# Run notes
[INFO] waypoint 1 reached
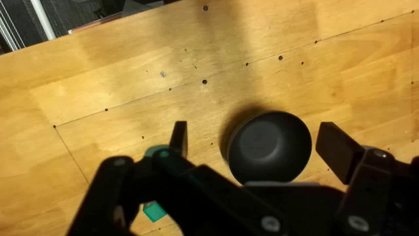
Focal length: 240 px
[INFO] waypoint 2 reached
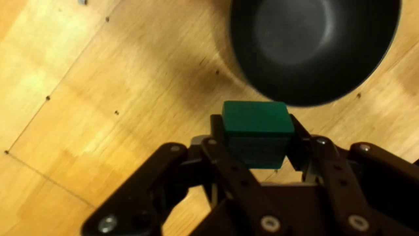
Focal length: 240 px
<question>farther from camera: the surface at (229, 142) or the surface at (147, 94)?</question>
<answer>The surface at (147, 94) is further away.</answer>
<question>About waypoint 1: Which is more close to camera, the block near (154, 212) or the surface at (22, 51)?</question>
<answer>I'd say the surface at (22, 51).</answer>
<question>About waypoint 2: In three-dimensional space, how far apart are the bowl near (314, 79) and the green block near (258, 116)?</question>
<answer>Approximately 22.9 centimetres.</answer>
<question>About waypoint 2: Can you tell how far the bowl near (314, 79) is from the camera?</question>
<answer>Close to 33.8 centimetres.</answer>
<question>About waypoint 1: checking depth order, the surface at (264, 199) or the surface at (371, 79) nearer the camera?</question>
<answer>the surface at (264, 199)</answer>
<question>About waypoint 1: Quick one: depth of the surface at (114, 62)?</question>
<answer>Approximately 47.5 centimetres.</answer>
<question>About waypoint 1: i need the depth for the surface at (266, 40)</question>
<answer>Depth: 50.2 centimetres.</answer>
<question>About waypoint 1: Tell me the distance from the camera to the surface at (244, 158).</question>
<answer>About 56.2 centimetres.</answer>
